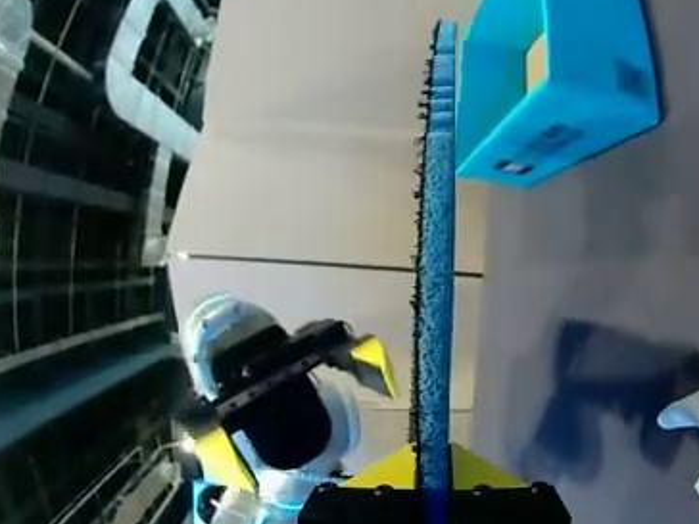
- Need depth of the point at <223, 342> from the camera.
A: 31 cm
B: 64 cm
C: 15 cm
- A
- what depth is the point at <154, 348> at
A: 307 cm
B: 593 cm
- B
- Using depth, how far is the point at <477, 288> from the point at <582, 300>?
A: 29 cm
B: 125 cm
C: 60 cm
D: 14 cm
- B
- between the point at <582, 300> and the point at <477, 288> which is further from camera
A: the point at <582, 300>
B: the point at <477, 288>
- B
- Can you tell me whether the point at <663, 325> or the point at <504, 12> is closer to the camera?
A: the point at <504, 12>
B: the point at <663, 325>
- B
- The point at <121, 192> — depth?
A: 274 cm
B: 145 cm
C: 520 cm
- C
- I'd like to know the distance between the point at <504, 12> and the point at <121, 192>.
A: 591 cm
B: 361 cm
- A
